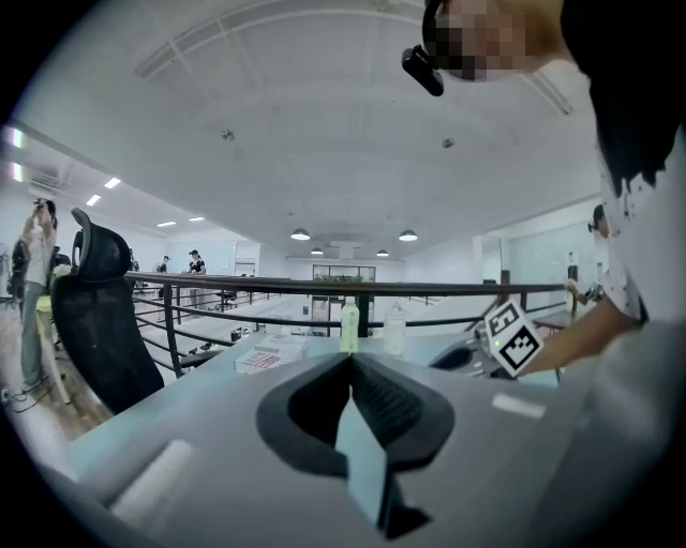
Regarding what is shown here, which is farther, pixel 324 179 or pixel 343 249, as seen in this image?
pixel 343 249

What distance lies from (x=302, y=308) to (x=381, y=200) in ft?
21.732

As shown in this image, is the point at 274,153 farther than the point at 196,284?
Yes

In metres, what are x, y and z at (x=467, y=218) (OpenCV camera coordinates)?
(3.260, -1.490, 3.650)

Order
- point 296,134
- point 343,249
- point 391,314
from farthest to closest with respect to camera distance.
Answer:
point 343,249, point 296,134, point 391,314

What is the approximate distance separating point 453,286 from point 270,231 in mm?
5812

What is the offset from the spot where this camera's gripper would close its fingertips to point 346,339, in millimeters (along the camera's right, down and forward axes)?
(-9, 179, 435)

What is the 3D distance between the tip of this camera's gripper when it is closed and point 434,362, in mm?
234

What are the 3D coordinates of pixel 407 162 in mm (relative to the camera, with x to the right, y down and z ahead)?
(1264, -2330, 2855)

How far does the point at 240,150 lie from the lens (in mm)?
2481

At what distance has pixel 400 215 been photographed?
15.936 feet

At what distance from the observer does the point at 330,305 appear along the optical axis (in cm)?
883.5

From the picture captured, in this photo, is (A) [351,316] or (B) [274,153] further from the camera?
(B) [274,153]

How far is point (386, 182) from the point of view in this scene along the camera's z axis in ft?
11.617

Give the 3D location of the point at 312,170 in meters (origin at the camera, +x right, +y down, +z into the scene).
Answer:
(-0.781, -2.346, 3.262)

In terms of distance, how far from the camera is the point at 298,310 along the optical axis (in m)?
8.326

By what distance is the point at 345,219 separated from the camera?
5.396m

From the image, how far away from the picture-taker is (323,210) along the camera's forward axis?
4837mm

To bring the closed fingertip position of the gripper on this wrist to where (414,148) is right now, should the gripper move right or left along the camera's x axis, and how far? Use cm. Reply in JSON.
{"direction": "right", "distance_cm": 126.9}

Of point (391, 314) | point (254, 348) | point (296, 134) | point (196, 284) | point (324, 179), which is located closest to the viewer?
point (254, 348)

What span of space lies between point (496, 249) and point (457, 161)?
323.7 cm

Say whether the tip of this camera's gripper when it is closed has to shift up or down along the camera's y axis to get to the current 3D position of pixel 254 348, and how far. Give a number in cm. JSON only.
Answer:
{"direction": "down", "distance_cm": 19.8}

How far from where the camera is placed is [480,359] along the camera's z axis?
0.581 feet

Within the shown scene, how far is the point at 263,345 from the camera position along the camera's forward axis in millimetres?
502

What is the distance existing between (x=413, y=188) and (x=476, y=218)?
1.821 metres

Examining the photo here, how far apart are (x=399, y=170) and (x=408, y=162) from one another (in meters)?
0.315

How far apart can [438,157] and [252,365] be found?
157.12 inches
